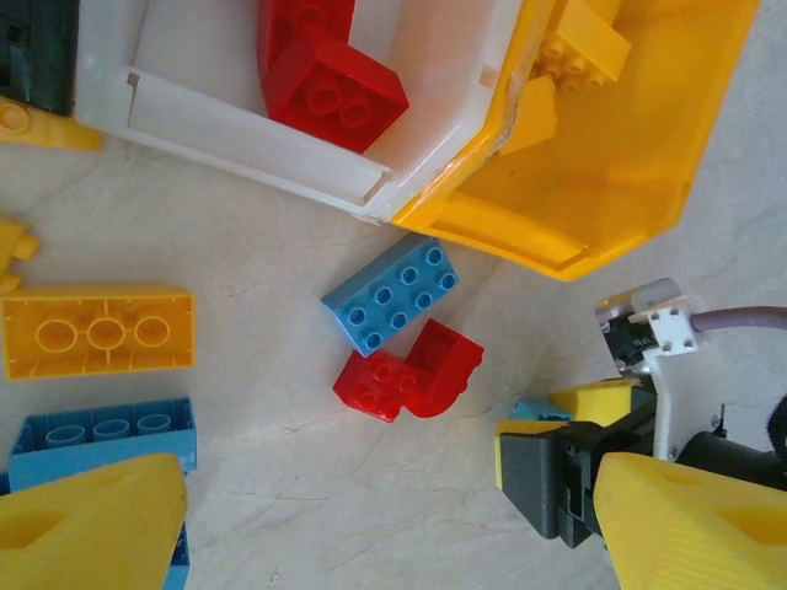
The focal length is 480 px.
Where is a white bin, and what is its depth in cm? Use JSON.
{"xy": [444, 48], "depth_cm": 18.0}
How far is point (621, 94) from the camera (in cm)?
25.1
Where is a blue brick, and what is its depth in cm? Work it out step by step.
Position in the image: (411, 275)
Edge pixels: (343, 328), (444, 253)
Size in the image = √((444 − 343)² + (328 − 253)²) = 126 px
True size ≈ 6.1 cm
Depth = focal length × true size / size in the image = 480 × 6.1 / 126 = 23.2 cm
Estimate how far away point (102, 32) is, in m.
0.13
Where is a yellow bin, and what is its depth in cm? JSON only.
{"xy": [561, 205], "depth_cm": 27.2}
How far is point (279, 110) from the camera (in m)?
0.18
